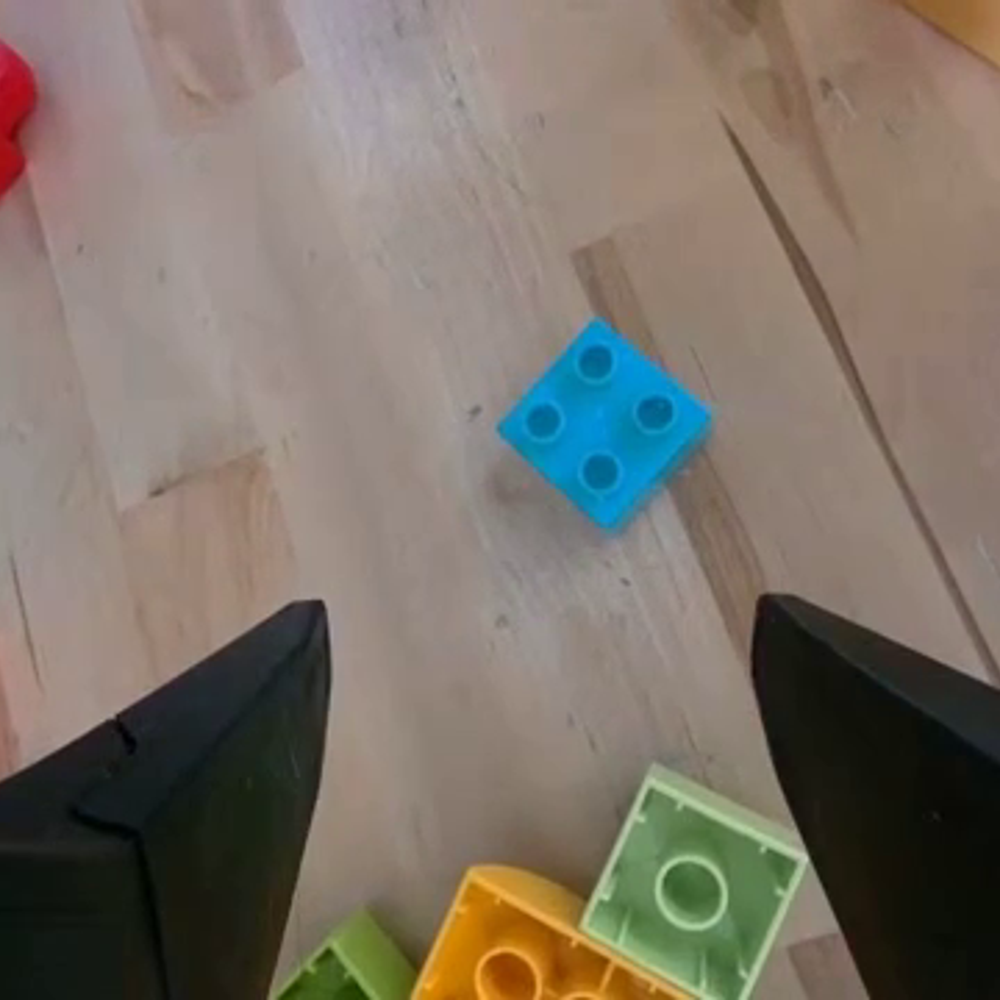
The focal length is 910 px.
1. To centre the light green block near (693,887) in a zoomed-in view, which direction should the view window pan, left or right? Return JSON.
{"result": "right"}
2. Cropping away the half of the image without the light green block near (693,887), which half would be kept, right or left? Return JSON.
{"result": "right"}
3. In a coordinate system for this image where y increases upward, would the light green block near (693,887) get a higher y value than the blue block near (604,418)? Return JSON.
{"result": "no"}
